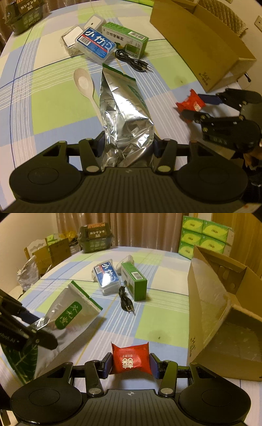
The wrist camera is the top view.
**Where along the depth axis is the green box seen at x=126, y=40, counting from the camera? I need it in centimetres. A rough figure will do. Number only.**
25

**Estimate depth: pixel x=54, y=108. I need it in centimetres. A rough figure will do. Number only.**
20

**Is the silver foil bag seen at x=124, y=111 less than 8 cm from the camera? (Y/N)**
N.

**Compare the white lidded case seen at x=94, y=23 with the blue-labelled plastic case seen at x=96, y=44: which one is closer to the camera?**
blue-labelled plastic case

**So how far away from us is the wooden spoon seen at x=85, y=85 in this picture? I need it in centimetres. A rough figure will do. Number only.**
23

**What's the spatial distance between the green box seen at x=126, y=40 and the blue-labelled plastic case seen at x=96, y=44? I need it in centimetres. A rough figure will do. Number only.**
7

